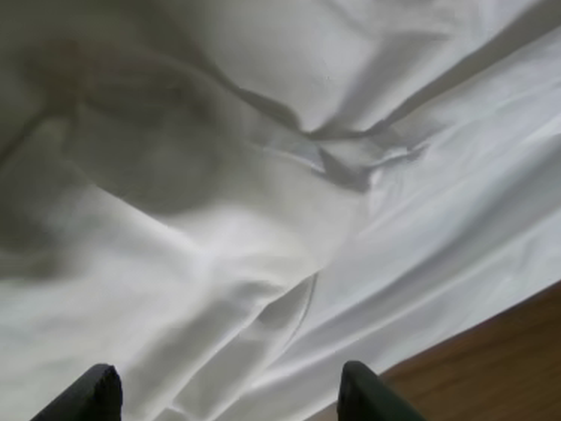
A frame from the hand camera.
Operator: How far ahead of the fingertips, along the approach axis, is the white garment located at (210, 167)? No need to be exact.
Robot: About 3 inches.
